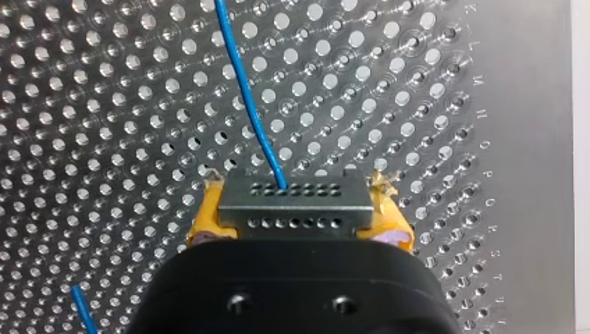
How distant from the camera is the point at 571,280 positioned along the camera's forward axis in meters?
0.28

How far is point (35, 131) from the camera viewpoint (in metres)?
0.30

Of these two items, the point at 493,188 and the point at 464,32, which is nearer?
the point at 464,32

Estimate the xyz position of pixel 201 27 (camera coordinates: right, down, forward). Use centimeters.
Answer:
(-5.6, -8.7, 25.3)

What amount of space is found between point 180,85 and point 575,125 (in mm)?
240

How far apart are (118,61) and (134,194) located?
0.10 m

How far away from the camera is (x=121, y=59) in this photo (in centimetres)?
26.8

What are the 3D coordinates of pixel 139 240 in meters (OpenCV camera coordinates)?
(-0.120, 0.054, 0.327)

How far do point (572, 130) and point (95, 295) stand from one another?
0.38m

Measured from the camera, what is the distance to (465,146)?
0.26m

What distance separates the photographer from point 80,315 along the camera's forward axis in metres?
0.37

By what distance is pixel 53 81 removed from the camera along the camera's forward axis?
28.4cm

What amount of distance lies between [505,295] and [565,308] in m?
0.04

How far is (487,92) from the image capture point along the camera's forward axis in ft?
0.80

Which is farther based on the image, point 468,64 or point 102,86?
point 102,86

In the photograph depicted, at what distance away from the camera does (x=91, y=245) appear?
337 millimetres

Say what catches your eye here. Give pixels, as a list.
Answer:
- blue cable (245, 89)
- small grey connector (292, 215)

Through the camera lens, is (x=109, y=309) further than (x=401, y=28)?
Yes
